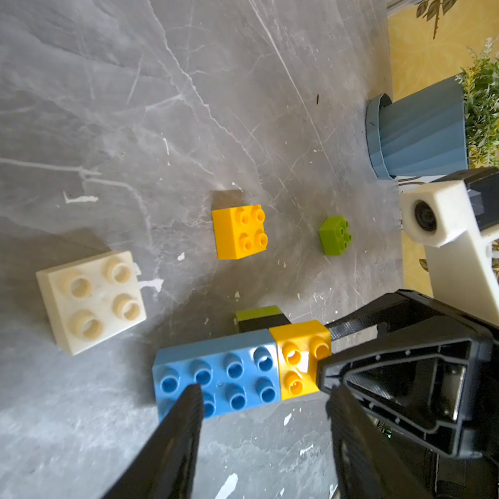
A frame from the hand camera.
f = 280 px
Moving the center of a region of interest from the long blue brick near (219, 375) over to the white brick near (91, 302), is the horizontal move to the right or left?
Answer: left
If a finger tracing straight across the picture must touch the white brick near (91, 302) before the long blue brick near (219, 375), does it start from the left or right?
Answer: left
